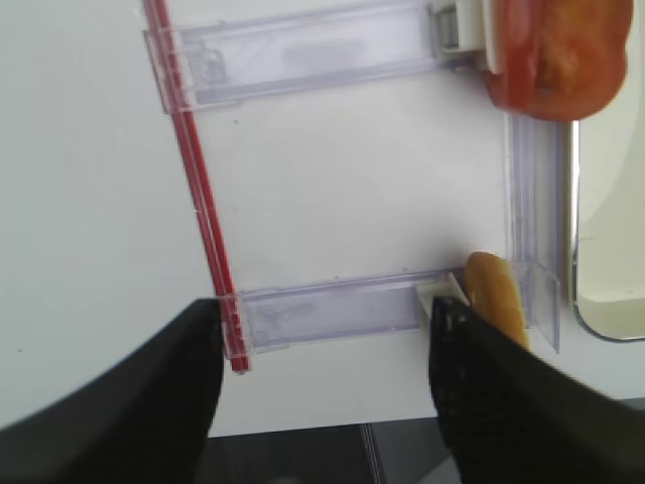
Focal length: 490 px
- how much left or right till im lined up with the red strip @ column 197, row 193
(Unit: centimetres) Format: JSON Use signs: + is right.
- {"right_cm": -6.7}
- Please estimate how far the red strip @ column 197, row 193 lies ahead of the gripper tips along its pointing axis. (Unit: centimetres) Format: JSON
- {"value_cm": 14.6}
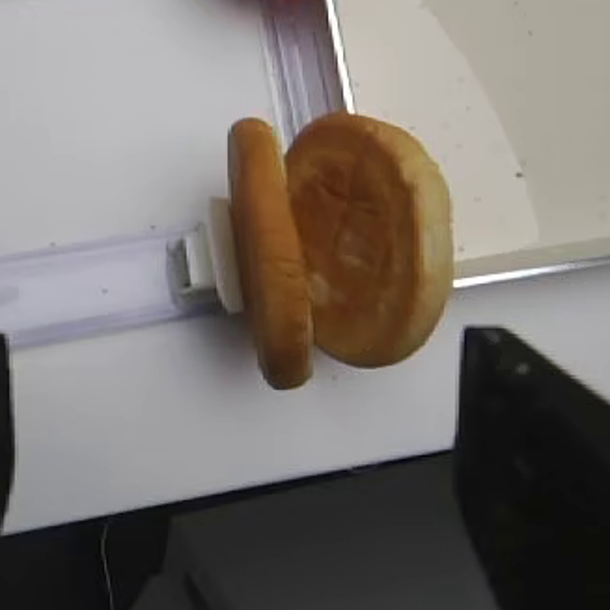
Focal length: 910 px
- how much left or right till im lined up with the bun halves @ column 349, row 245
(Unit: centimetres) Format: JSON Positive means right.
- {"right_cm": 4.2}
- Please estimate how far the bun halves @ column 349, row 245 lies ahead of the gripper tips along its pointing axis. (Unit: centimetres) Format: JSON
- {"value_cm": 17.9}
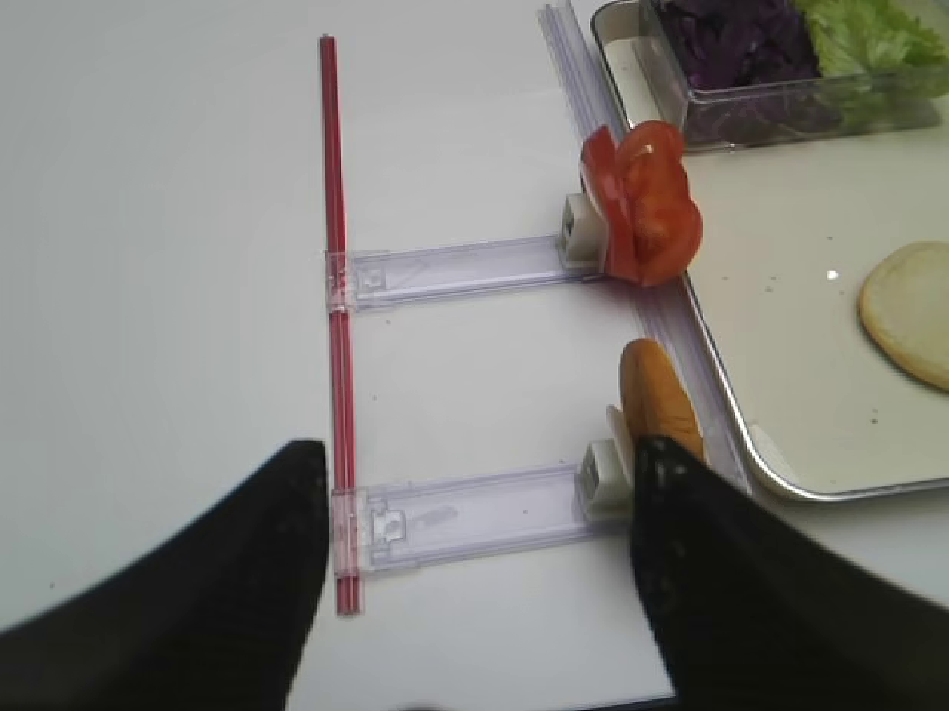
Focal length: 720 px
- how much left or right till im lined up with the upright bun @ column 660, row 408
(Unit: centimetres) Format: JSON Use signs: + is right.
- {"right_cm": 6.6}
- Please estimate how far the upright bun @ column 660, row 408 lies ahead of the gripper tips along its pointing axis. (Unit: centimetres) Format: JSON
- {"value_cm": 12.7}
